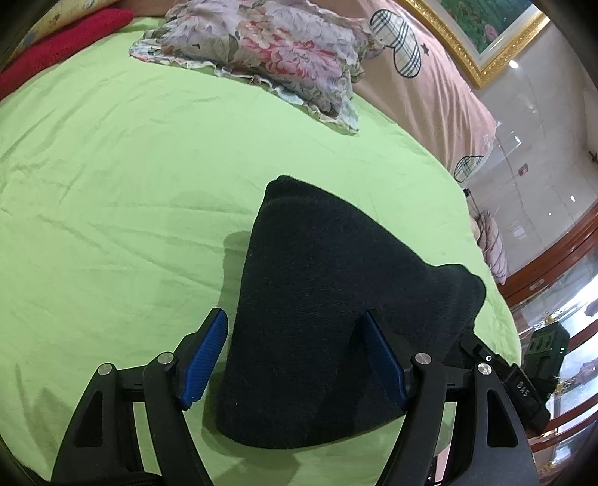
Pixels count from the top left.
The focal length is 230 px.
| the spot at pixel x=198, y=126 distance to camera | 0.205 m |
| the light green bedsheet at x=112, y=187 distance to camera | 0.129 m |
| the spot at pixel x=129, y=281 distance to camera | 0.114 m |
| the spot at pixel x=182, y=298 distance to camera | 0.130 m |
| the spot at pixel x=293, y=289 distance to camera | 0.119 m |
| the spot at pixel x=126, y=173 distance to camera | 0.140 m |
